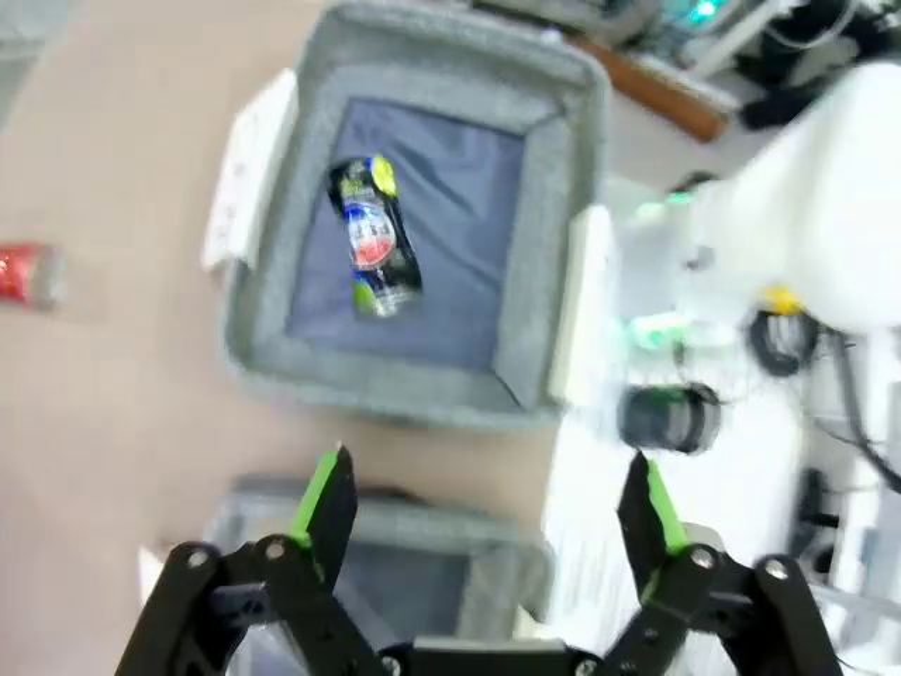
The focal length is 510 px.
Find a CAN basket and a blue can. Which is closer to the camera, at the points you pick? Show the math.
CAN basket: at (561, 240), depth ≈ 38.0 cm
Blue can: at (375, 234), depth ≈ 34.0 cm
Compare the depths: 34.0 < 38.0
Closer: blue can
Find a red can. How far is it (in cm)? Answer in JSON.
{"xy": [24, 275], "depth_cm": 28.6}
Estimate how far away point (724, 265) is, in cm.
40.0
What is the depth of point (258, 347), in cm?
33.9
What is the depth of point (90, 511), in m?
0.32
